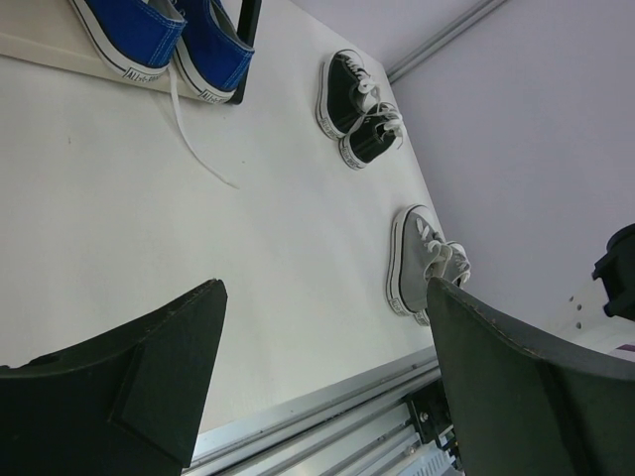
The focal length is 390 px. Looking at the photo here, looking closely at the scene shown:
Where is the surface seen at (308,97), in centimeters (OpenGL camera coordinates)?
(-2.5, 24.6, -67.4)

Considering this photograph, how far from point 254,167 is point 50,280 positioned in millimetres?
276

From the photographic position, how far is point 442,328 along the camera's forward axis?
130mm

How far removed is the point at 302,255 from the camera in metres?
0.514

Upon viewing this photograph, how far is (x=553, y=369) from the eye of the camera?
0.066 m

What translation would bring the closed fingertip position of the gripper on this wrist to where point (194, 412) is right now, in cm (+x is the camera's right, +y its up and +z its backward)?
(-3.9, -3.3, 3.4)

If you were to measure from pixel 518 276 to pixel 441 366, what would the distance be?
799 millimetres

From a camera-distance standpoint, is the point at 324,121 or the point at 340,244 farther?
the point at 324,121

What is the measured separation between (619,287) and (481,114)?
0.627 m

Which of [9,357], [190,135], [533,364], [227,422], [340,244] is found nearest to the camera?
[533,364]

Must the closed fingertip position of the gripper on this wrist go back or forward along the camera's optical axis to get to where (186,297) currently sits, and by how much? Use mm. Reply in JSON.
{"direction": "back", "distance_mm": 28}

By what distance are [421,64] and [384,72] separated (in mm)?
98

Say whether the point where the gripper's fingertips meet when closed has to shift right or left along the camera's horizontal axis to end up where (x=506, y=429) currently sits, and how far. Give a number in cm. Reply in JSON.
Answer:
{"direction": "right", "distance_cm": 3.9}

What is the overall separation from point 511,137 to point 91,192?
828mm

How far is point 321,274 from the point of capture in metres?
0.529

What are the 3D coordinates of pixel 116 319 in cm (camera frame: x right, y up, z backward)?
(-17.1, -6.7, -31.9)

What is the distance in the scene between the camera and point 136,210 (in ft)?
1.204

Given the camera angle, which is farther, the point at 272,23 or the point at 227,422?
the point at 272,23

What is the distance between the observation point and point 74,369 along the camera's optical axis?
6.5 cm

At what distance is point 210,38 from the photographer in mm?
403

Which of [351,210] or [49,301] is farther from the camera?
[351,210]

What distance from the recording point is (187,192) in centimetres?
41.7

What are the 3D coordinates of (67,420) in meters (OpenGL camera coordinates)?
(-0.040, -0.029, -0.060)

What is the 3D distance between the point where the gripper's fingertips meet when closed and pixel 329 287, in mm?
386

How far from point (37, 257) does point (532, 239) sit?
84.6 cm

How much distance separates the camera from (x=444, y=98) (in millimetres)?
963

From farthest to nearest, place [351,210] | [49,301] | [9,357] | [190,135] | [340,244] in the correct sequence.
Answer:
[351,210], [340,244], [190,135], [49,301], [9,357]
